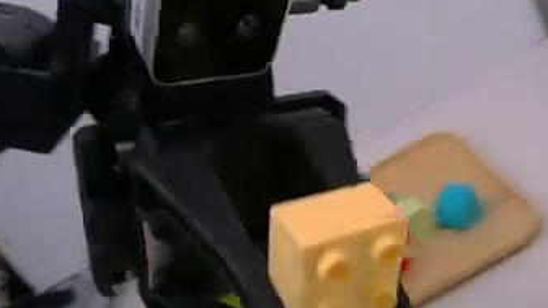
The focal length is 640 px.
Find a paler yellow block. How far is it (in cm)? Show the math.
Location: (335, 240)
Opposite edges: (273, 281), (401, 249)
Size in pixels = √((401 - 273)² + (281 - 249)²) = 132 px
Actual size ≈ 3.6 cm
Distance from the camera = focal length · actual size / size in pixels = 640 · 3.6 / 132 = 17.5 cm
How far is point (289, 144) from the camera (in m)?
0.23
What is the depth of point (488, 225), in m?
0.57
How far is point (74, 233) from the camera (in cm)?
85.8
